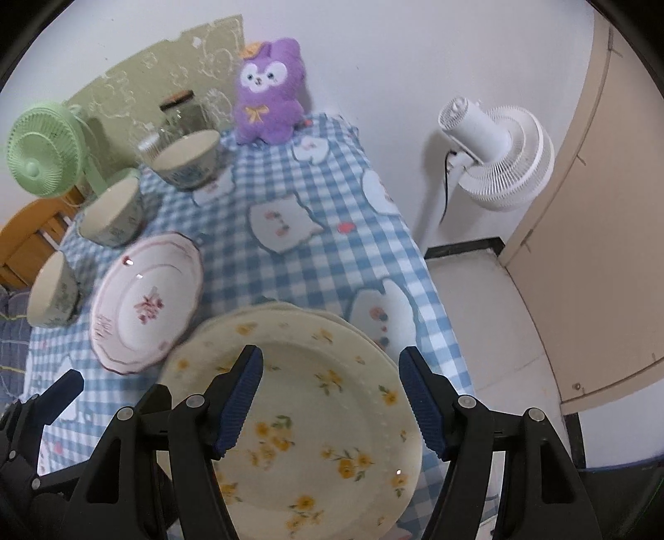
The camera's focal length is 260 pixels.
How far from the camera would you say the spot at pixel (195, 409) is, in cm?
About 6.6 centimetres
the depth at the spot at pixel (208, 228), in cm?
About 31.1 centimetres
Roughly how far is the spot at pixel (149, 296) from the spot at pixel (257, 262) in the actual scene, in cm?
About 14.4 centimetres
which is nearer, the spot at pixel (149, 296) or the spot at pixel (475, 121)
The spot at pixel (149, 296)
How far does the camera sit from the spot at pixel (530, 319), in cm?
About 96.5 centimetres
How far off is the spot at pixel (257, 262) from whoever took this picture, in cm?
About 27.4 centimetres
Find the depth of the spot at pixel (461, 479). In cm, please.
About 4.2 centimetres
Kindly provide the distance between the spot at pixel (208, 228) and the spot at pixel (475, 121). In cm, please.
About 52.2 centimetres
